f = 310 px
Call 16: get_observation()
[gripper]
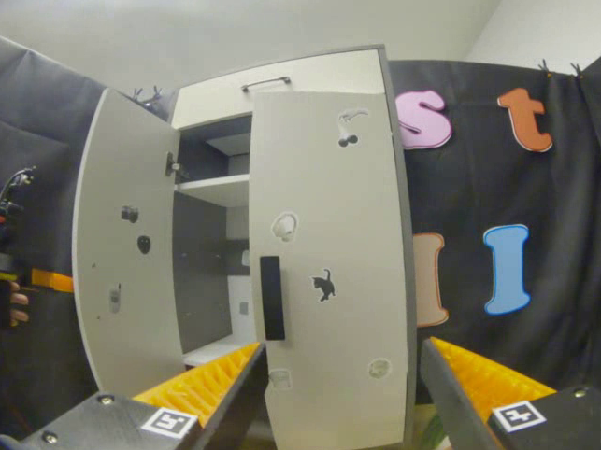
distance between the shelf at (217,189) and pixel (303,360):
45 centimetres
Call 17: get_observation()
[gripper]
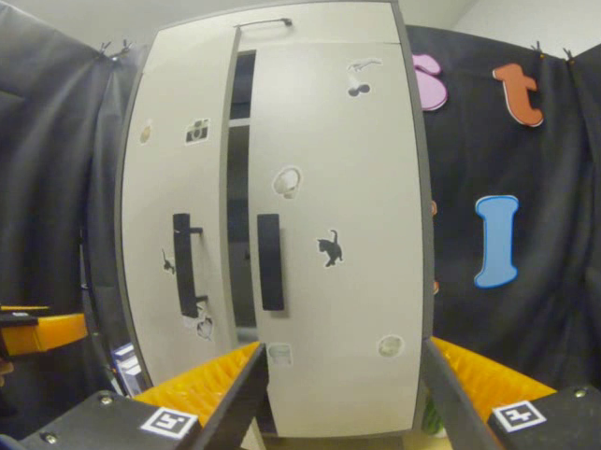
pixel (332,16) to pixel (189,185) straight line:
45 centimetres
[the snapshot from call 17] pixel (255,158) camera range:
42 centimetres
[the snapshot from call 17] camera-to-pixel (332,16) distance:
44 centimetres
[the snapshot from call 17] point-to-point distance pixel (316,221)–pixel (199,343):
27 centimetres
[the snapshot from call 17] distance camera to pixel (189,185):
40 centimetres
